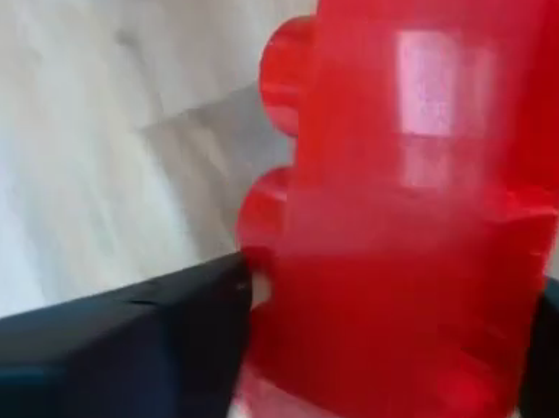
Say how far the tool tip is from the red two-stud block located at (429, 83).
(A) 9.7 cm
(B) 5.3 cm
(B)
